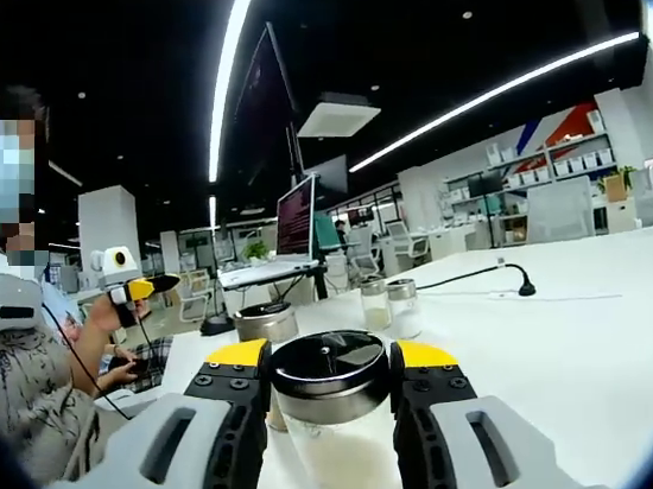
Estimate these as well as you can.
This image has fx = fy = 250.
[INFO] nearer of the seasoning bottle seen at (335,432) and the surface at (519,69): seasoning bottle seen at (335,432)
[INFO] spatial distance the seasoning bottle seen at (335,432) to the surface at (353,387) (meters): 0.02
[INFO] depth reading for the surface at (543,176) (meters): 3.20
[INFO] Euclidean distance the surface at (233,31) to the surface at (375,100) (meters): 2.46
